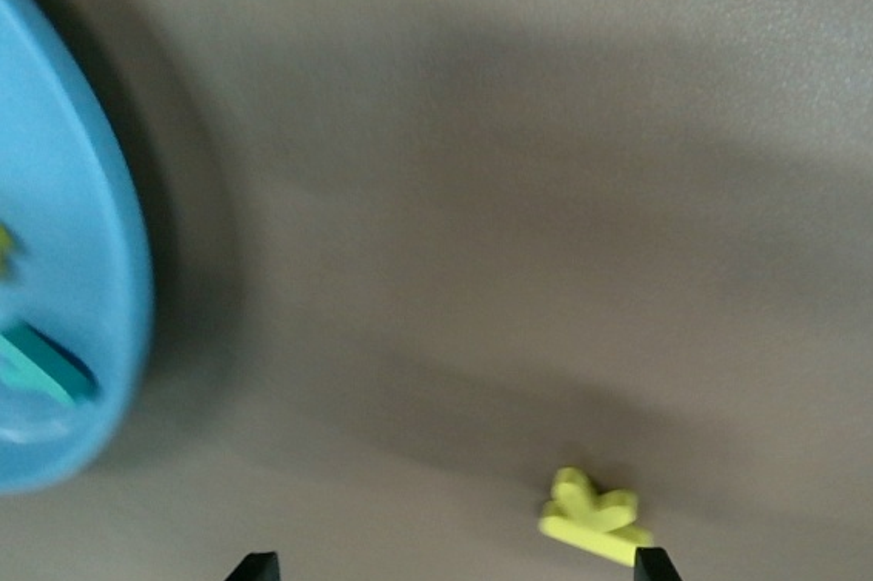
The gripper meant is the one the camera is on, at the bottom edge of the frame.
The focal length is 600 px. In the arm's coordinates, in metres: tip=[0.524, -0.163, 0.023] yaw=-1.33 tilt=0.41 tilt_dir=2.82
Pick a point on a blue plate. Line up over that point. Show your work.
Blue plate: at (77, 281)
Where the gripper would land: (487, 489)
Gap right in the picture: about -0.131 m
Gap up in the picture: about 0.064 m
Picture right, in the arm's axes = (cos(yaw), sin(yaw)) = (cos(-1.33), sin(-1.33)) = (0.238, -0.971)
Picture up, in the arm's axes = (-sin(yaw), cos(yaw)) = (0.971, 0.238)
Move = gap right * picture right + gap up * picture up = -0.131 * (0.238, -0.971) + 0.064 * (0.971, 0.238) = (0.031, 0.142) m
Goal = tip + move = (0.524, -0.163) + (0.031, 0.142) = (0.555, -0.021) m
Distance to move = sqrt(0.031^2 + 0.142^2) = 0.145 m
Lined up to begin with (within 0.02 m)? 0.145 >= 0.02, so no
